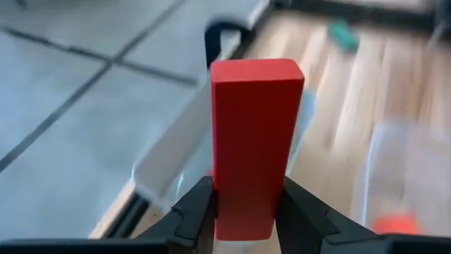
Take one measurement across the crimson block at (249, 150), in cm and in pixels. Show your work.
True size ≈ 2.4 cm
Edge pixels: (213, 150), (289, 150)
Size in pixels = 289 - 213 = 76 px
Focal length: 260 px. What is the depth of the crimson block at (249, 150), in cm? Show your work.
Distance = focal length * true size / size in pixels = 260 * 2.4 / 76 = 8.2 cm
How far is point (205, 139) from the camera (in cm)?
35.9
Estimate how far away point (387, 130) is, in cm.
35.7
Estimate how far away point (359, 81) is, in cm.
41.9
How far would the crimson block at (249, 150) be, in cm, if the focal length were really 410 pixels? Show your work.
Distance = focal length * true size / size in pixels = 410 * 2.4 / 76 = 12.9 cm
